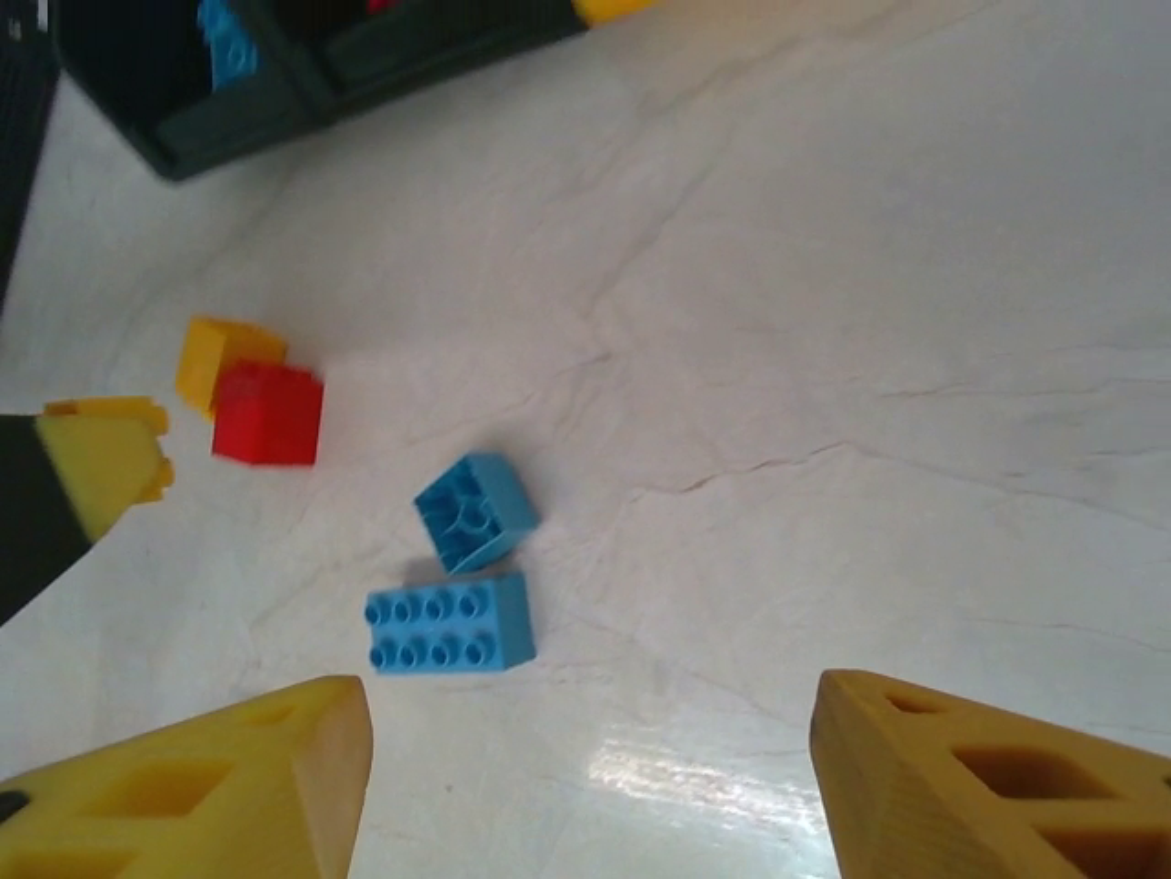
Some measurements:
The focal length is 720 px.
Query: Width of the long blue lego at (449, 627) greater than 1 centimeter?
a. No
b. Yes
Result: b
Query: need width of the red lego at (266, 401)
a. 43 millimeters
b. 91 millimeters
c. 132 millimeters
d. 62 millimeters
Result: a
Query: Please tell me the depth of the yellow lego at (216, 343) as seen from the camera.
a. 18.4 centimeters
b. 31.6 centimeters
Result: b
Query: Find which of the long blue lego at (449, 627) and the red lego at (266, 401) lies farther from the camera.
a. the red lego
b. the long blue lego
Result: a
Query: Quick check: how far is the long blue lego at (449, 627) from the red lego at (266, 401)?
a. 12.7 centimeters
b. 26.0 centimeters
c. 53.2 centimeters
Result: a
